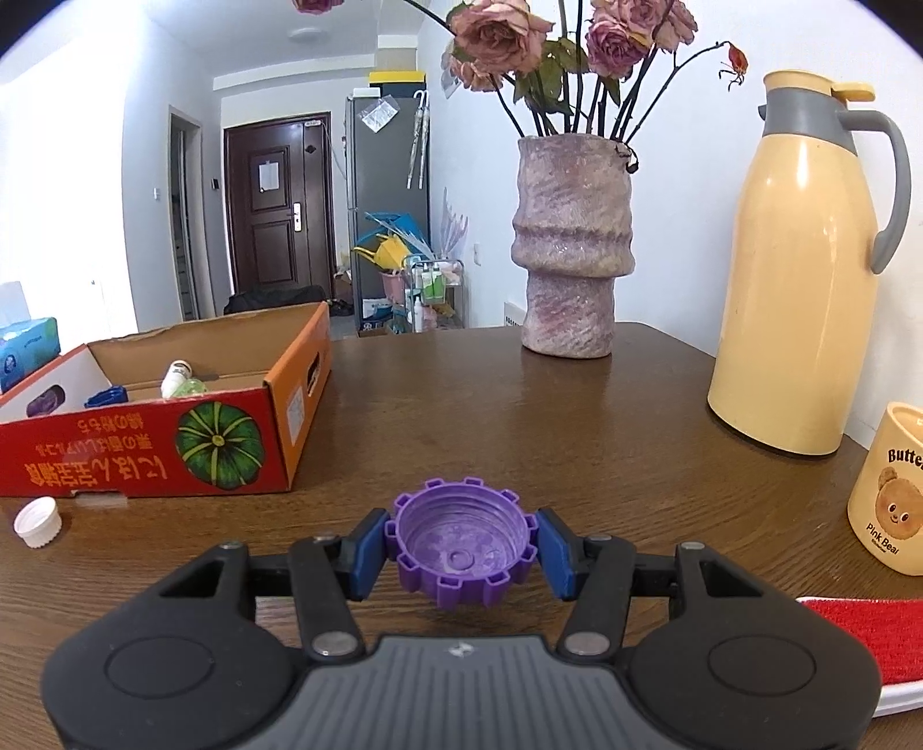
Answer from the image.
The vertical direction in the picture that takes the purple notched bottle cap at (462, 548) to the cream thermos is up.
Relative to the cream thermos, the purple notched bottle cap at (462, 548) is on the left in the image.
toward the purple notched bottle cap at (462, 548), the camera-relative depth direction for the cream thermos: closer
